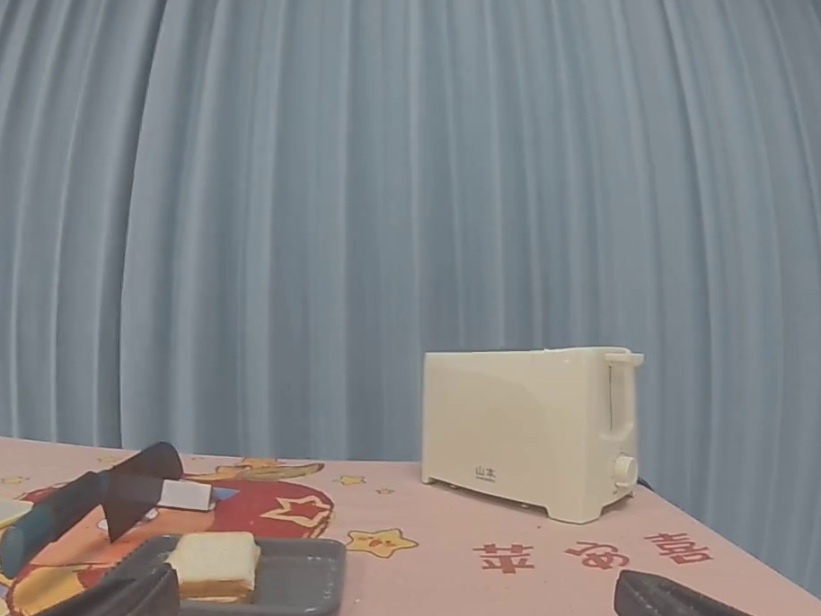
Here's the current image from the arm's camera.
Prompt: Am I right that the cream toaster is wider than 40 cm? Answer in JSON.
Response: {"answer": false}

